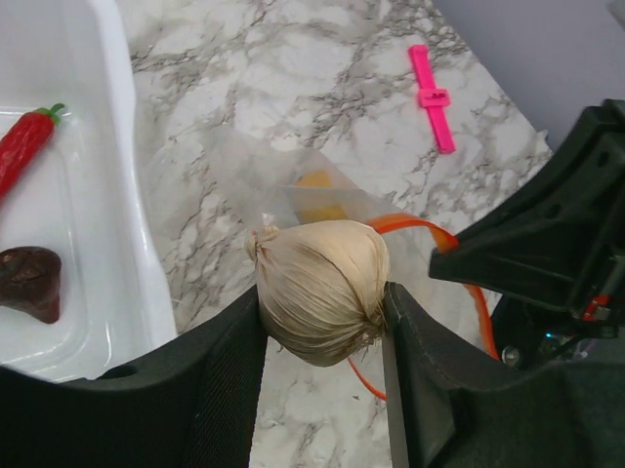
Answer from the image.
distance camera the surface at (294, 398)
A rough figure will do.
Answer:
Around 0.42 metres
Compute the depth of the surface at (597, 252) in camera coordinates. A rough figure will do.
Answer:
Around 0.20 metres
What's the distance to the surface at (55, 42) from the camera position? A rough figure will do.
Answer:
Around 0.34 metres
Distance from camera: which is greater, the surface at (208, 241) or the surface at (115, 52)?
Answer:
The surface at (208, 241)
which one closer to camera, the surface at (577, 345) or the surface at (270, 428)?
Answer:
The surface at (270, 428)
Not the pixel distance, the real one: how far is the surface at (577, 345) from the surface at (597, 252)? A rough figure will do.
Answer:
Around 0.48 metres
